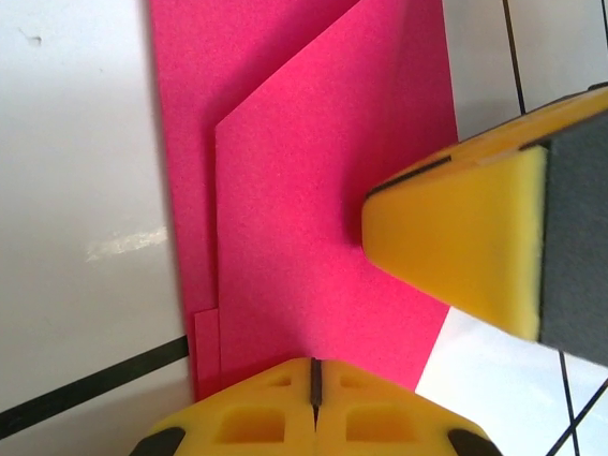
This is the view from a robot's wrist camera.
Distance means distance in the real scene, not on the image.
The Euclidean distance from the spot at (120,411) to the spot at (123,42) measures 7 centimetres.
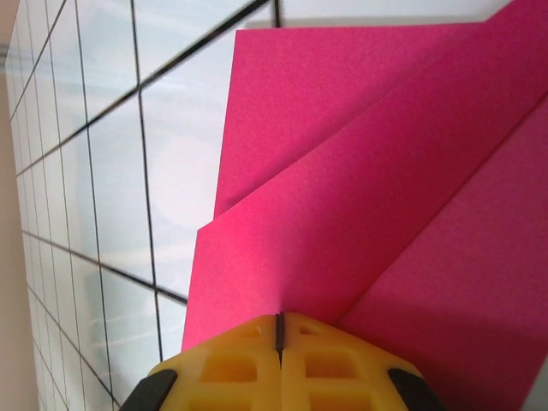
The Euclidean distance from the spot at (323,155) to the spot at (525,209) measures 4 centimetres.
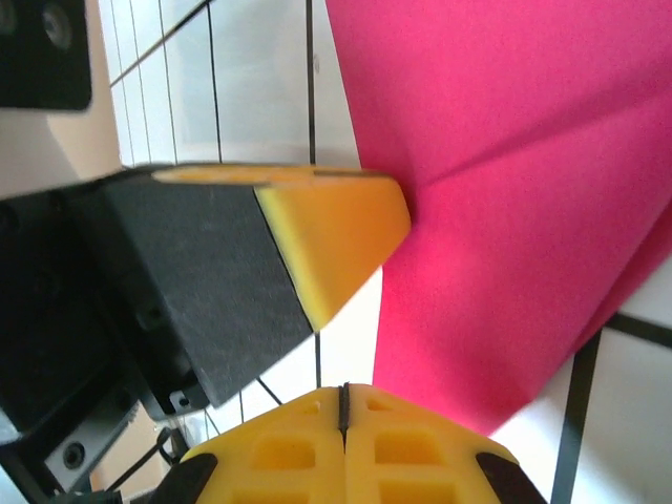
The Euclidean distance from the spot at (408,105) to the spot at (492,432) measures 8 centimetres.
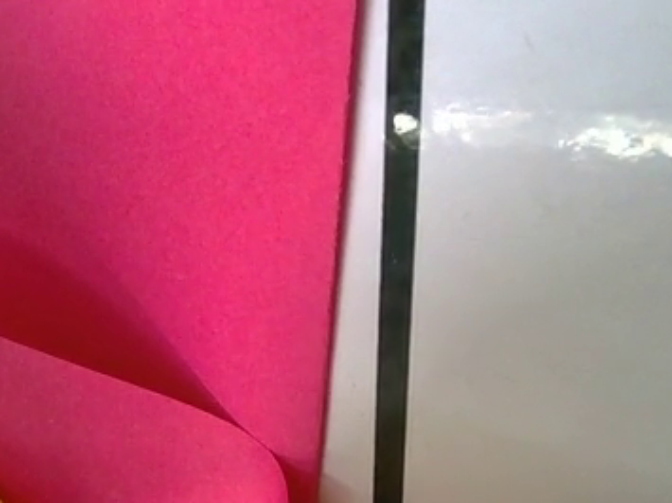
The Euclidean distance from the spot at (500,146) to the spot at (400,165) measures 1 centimetre.
